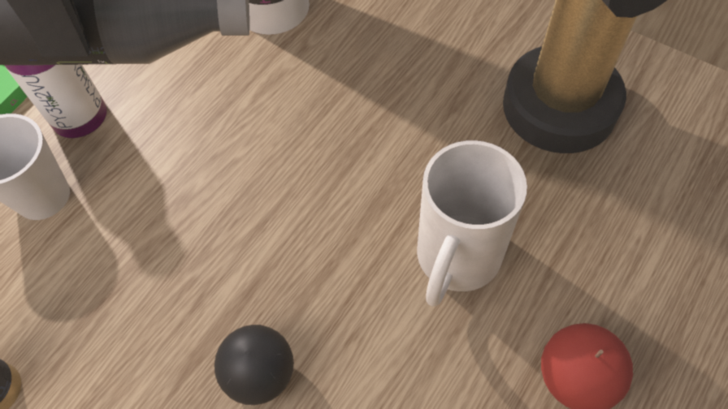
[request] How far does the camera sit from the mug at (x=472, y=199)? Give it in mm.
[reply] Its depth is about 534 millimeters.
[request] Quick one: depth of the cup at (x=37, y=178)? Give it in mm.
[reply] 530 millimeters or so.
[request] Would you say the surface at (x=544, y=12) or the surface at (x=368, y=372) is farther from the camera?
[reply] The surface at (x=544, y=12) is deeper.
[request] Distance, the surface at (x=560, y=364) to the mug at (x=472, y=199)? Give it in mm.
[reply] 147 millimeters
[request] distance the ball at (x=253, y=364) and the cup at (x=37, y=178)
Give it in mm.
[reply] That's roughly 239 millimeters.
